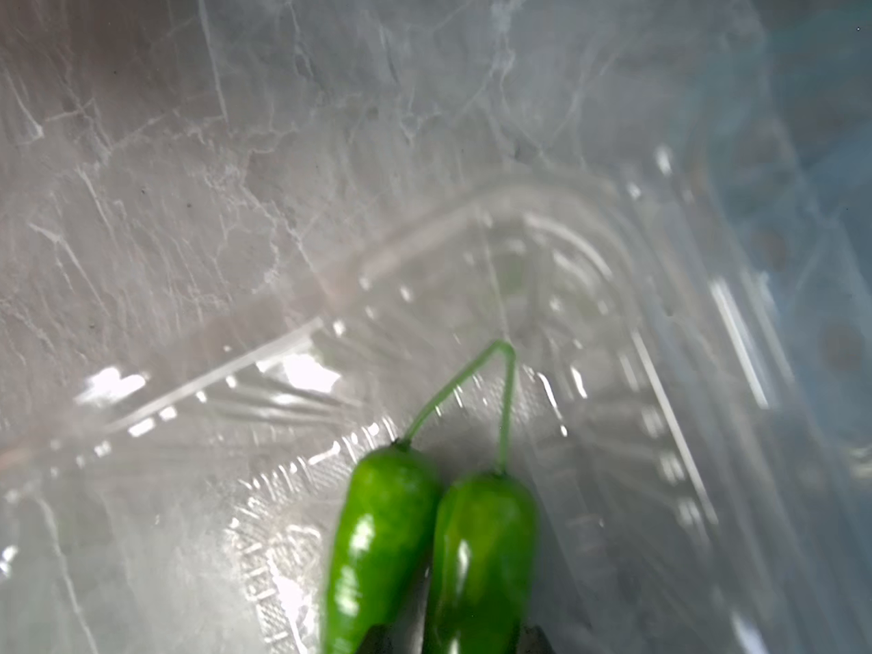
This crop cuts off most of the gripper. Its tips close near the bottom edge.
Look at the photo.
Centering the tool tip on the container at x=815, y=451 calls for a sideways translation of 8 centimetres to the right.
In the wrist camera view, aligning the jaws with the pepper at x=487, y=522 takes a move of 1 centimetre to the right and 2 centimetres up.
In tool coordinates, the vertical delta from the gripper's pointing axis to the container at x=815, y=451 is 3 centimetres up.
